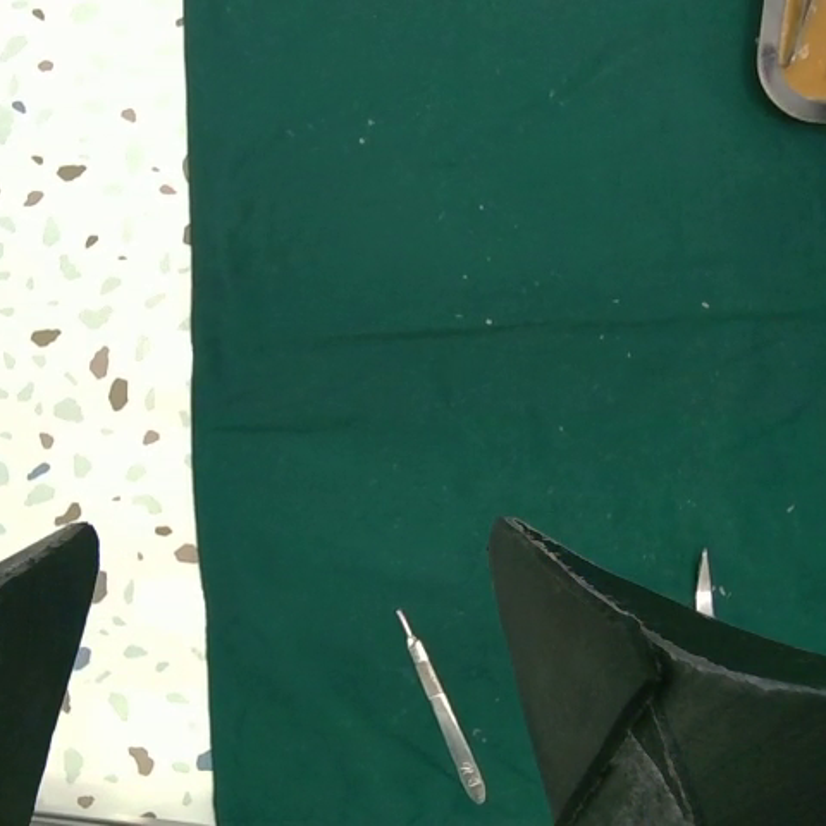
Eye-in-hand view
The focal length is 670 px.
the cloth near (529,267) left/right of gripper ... right
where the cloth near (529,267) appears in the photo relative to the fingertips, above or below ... above
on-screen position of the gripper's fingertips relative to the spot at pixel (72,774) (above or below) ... above
